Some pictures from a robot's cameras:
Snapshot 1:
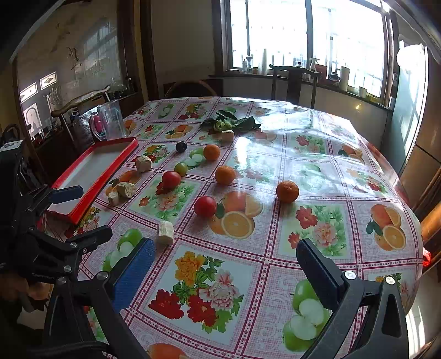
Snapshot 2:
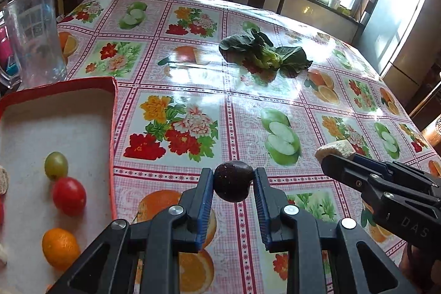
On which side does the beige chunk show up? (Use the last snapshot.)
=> Right.
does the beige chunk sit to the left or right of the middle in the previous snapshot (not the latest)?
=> Left.
